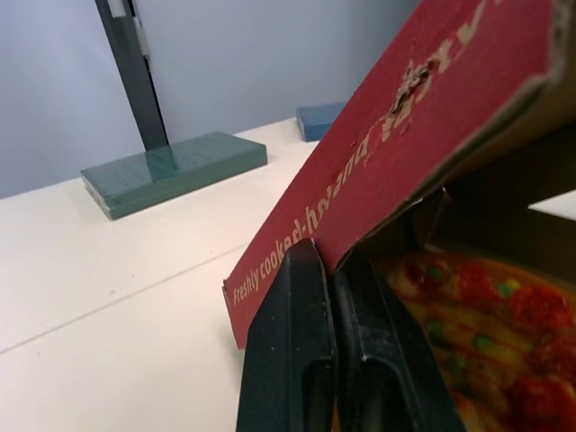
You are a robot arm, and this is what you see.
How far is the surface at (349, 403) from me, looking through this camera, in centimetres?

About 6.1 centimetres.

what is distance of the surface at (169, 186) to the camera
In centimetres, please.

About 46.6 centimetres.

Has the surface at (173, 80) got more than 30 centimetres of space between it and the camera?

Yes.

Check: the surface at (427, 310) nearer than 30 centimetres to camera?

Yes.

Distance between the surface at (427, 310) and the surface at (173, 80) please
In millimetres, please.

About 791 millimetres.

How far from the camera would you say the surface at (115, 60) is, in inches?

About 28.2 inches.

